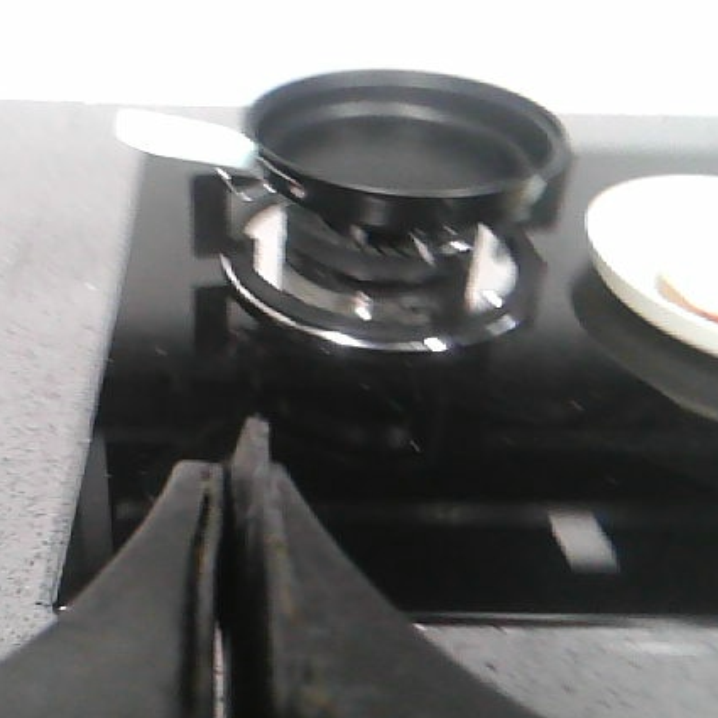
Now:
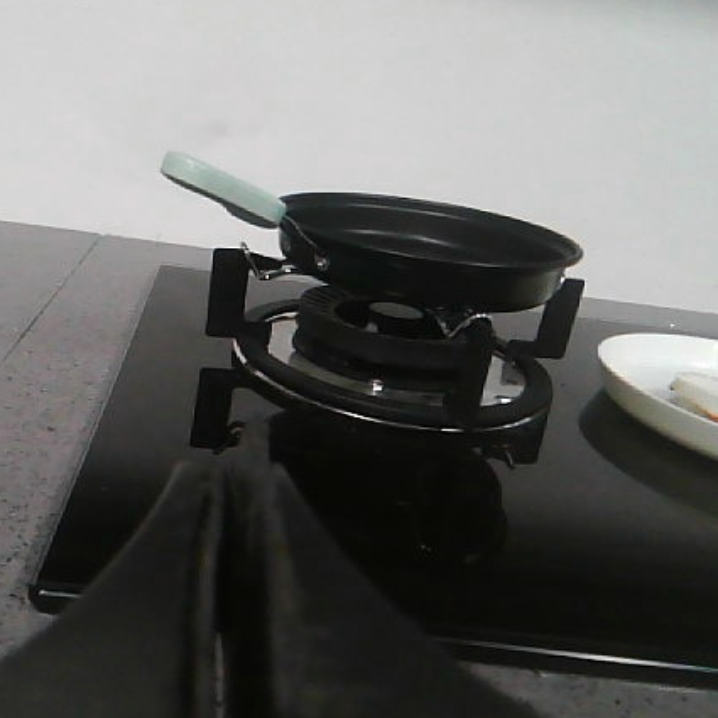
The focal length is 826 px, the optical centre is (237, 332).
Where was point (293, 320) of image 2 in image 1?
[282, 220]
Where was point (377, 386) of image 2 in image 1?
[364, 300]
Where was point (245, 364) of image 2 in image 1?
[236, 284]
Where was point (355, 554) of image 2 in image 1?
[340, 515]
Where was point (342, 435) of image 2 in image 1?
[330, 367]
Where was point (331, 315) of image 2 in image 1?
[317, 225]
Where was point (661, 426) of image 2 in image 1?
[645, 313]
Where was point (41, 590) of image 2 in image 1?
[61, 600]
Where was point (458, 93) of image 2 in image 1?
out of view
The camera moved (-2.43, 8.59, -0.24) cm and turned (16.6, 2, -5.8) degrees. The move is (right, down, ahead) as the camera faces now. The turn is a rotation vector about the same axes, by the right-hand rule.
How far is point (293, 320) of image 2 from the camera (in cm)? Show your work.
In image 1: (282, 220)
Lens distortion: small
Without the rotation = (282, 220) rotated by (-16.6, -2, 5.8) degrees = (252, 464)
Shift in y = 464 - 320 = 144 px
Pixels from centre = 464 - 332 = 132 px
Depth = (focal length * move down - pixels from centre * move ahead) / shift = (826 * 8.59 - 132 * (-0.24)) / 144 = (7095.34 - (-31.68)) / 144 = 7127.02 / 144 = 49.5 cm
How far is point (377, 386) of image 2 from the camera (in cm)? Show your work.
In image 1: (364, 300)
Lens distortion: small
Without the rotation = (364, 300) rotated by (-16.6, -2, 5.8) degrees = (328, 555)
Shift in y = 555 - 386 = 169 px
Pixels from centre = 555 - 332 = 223 px
Depth = (focal length * move down - pixels from centre * move ahead) / shift = (826 * 8.59 - 223 * (-0.24)) / 169 = (7095.34 - (-53.52)) / 169 = 7148.86 / 169 = 42.3 cm
